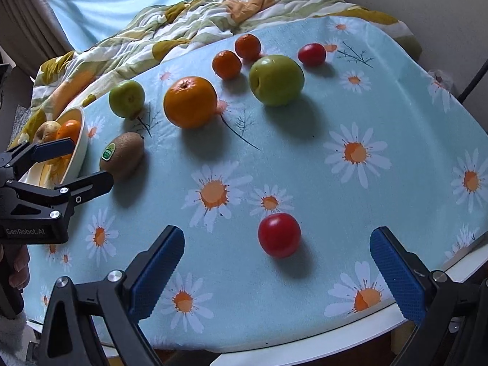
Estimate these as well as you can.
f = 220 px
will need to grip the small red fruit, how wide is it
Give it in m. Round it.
0.03

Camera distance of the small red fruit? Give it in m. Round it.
0.15

